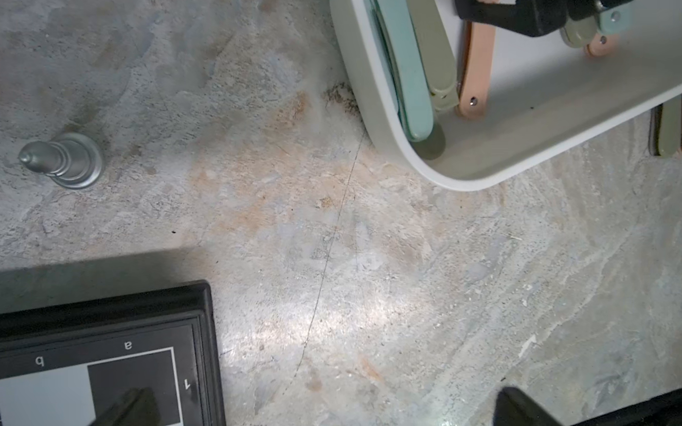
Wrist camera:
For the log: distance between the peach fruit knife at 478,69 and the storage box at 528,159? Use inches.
3.0 inches.
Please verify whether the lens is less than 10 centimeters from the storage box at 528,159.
No.
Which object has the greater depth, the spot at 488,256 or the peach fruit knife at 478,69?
The spot at 488,256.
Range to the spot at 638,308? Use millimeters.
336 millimeters.
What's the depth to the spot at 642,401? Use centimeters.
35.6 centimeters.
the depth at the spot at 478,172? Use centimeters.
20.1 centimeters.
